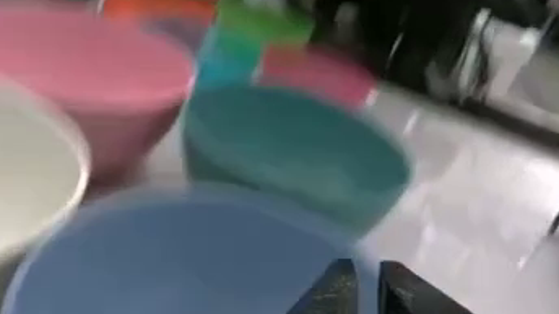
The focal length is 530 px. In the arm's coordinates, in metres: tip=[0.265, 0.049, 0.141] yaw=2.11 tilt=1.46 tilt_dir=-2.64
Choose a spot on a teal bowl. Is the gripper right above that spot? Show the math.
Teal bowl: pixel (281, 143)
Where the gripper would land: below the picture
Error right in the picture: about -0.011 m
Error up in the picture: about 0.276 m
Picture right, in the arm's axes = (cos(yaw), sin(yaw)) = (cos(2.11), sin(2.11)) = (-0.513, 0.858)
Picture up, in the arm's axes = (-sin(yaw), cos(yaw)) = (-0.858, -0.513)
Move = error right * picture right + error up * picture up = -0.011 * (-0.513, 0.858) + 0.276 * (-0.858, -0.513) = (-0.231, -0.151) m
New position = tip + move = (0.265, 0.049) + (-0.231, -0.151) = (0.034, -0.102) m
Length of the move = sqrt((-0.231)^2 + (-0.151)^2) = 0.276 m
Lined up (within 0.02 m)? 0.276 >= 0.02, so no
